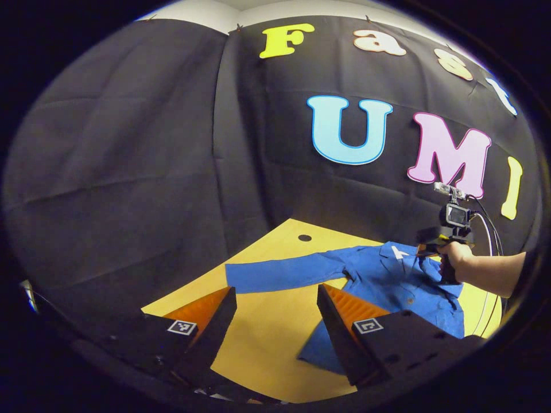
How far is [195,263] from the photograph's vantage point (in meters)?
0.821

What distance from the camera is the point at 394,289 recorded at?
391mm

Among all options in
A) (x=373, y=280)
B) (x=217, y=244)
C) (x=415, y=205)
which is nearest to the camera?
(x=373, y=280)

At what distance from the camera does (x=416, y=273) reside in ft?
1.426

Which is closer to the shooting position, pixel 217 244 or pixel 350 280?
pixel 350 280

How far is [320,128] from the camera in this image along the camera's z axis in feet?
2.192

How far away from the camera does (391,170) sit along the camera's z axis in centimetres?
58.4

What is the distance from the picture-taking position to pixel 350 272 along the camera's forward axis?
505 millimetres

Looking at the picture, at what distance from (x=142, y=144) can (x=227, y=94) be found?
1.589ft

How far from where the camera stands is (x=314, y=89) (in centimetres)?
61.3

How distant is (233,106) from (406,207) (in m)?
0.925

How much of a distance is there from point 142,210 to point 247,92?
2.566 feet

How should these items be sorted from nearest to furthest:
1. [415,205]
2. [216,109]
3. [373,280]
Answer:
1. [373,280]
2. [415,205]
3. [216,109]

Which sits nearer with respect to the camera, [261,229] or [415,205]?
[415,205]

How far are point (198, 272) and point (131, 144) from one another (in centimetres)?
76.0

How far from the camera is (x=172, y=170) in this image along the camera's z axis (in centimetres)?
66.7

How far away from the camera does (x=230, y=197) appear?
89.5cm

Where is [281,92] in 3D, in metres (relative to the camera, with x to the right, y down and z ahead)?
(0.028, -0.591, 0.683)

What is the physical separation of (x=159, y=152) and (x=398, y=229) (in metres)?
1.039

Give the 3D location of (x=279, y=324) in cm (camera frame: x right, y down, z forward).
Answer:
(1.0, 29.8, 33.1)

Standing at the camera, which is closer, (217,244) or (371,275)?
(371,275)

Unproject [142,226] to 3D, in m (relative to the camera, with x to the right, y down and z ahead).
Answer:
(-0.546, 0.088, 0.604)

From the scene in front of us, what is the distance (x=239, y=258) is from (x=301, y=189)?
43.5 centimetres
